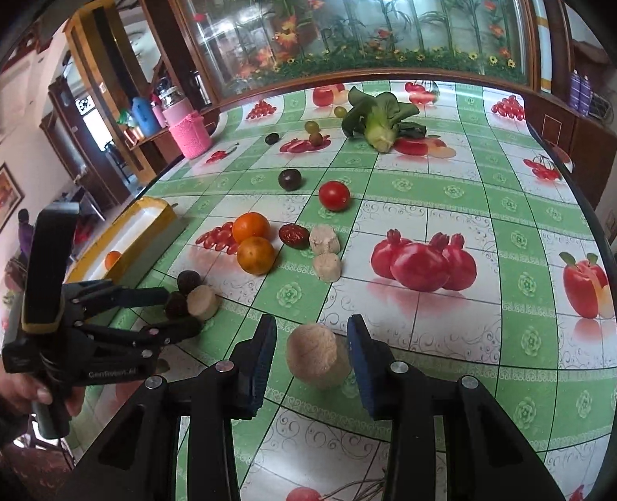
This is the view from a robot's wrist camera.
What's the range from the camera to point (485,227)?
0.179 m

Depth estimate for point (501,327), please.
0.122 m

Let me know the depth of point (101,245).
0.321 m

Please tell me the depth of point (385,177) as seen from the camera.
0.257 m

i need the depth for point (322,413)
0.123 m

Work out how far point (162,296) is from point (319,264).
0.163 m

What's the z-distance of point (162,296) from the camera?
0.210 m

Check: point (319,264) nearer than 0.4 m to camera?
yep

